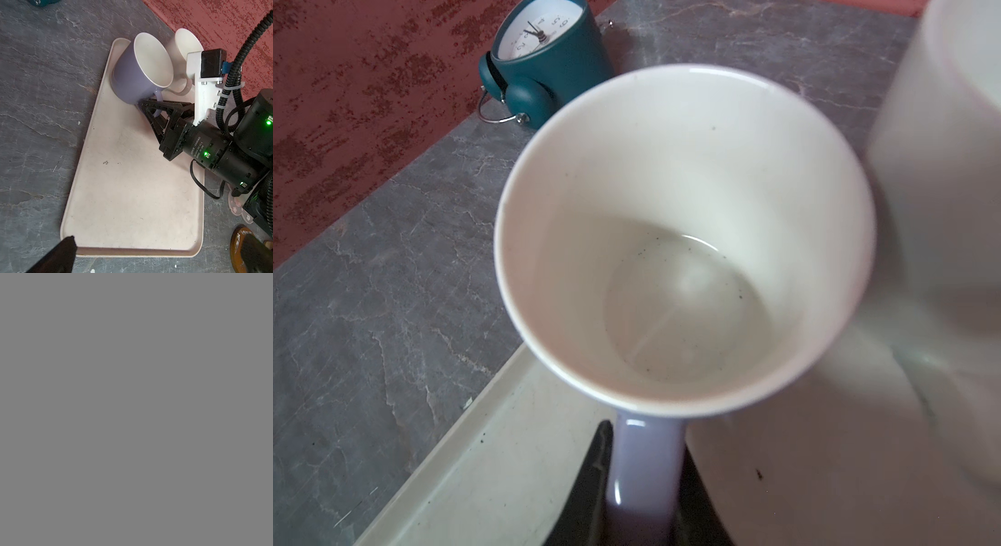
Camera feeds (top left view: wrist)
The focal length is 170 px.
Q1. Does the end effector need a leftward or rightward shift to align with the lavender mug at pixel <130, 75>? Use a full sentence.
A1. To grasp the lavender mug at pixel <130, 75>, the jaws have to slide left.

Q2. What is the remaining forward travel for the fingers to reach the lavender mug at pixel <130, 75>? I need it in cm. A rough figure will do. Use a full sentence.
A2. The lavender mug at pixel <130, 75> lies ahead of the gripper tips, along the gripper axis, by 24cm.

